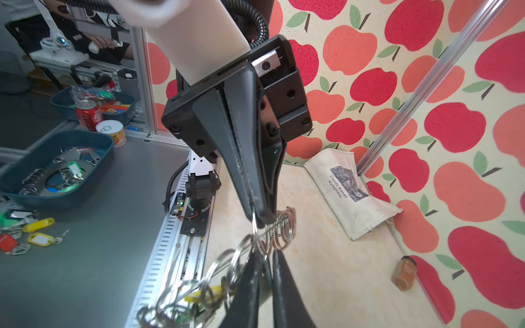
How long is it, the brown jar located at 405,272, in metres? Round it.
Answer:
0.11
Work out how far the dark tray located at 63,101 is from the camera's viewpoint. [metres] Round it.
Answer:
0.69
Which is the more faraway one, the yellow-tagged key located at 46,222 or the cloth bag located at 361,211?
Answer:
cloth bag
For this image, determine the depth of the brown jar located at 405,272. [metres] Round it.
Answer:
0.58
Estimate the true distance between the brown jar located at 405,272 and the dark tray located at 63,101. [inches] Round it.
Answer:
52
